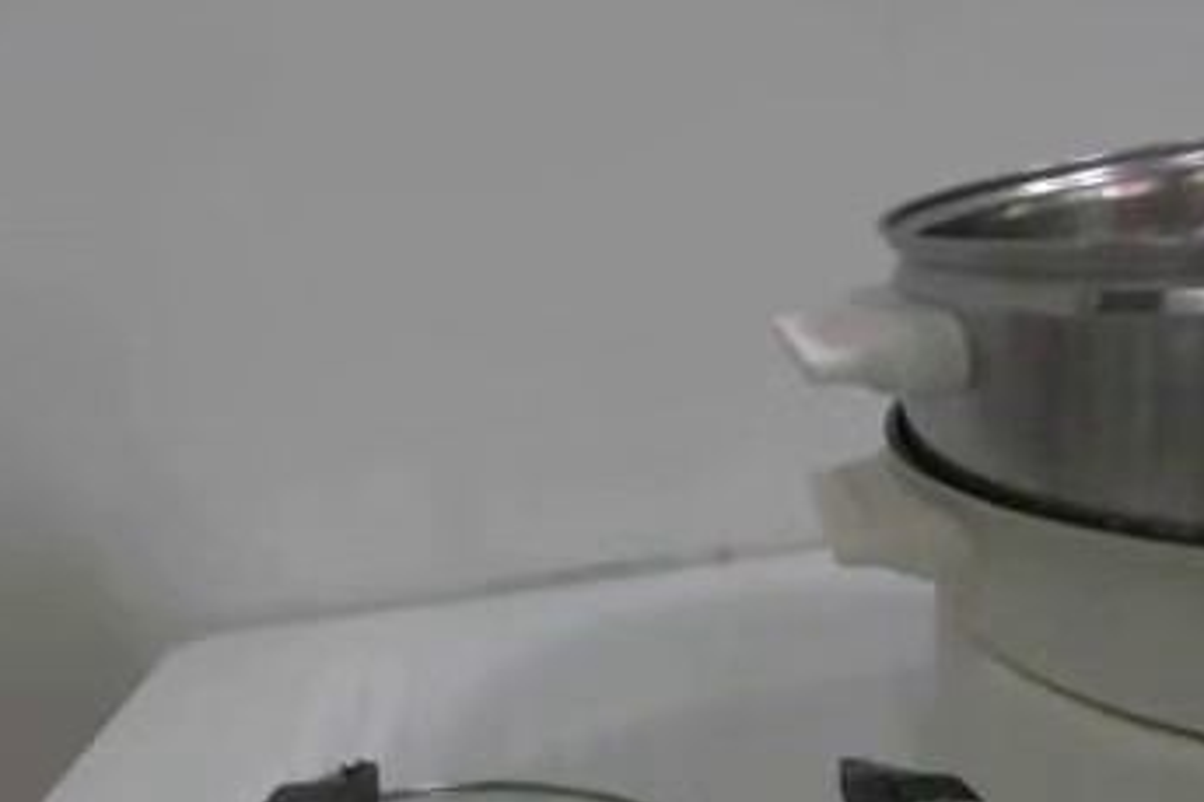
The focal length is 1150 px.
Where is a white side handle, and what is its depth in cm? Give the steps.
Position in the image: (880, 341)
Edges: (782, 341), (967, 341)
Size in the image = 967 - 782 = 185 px
Physical size ≈ 5.6 cm
Distance = focal length · physical size / size in the image = 1150 · 5.6 / 185 = 34.8 cm
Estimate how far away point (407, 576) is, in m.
0.730
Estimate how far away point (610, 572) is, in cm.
72.2
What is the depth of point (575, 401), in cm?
69.0
